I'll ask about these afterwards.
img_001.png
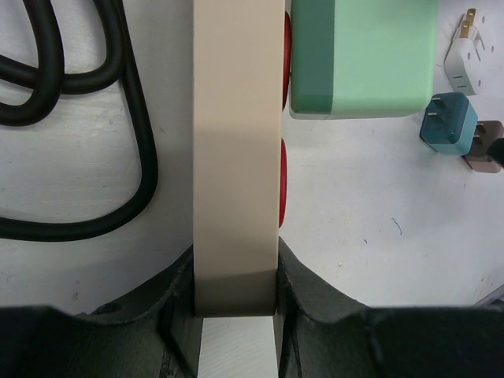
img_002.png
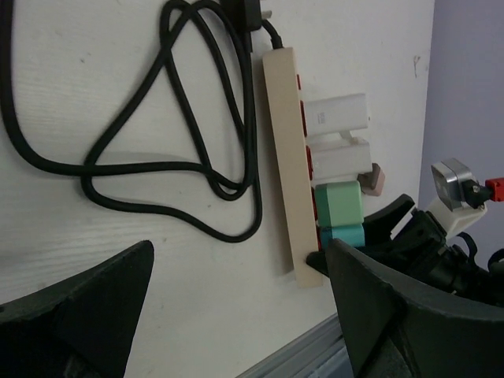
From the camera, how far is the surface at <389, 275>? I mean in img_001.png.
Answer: Around 0.260 metres.
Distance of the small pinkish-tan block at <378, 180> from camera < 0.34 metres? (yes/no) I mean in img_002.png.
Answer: No.
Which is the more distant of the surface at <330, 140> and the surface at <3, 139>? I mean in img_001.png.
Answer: The surface at <330, 140>.
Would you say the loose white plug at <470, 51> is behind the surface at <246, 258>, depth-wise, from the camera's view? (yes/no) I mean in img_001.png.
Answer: Yes.
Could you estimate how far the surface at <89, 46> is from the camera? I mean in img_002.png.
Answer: Around 0.194 metres.
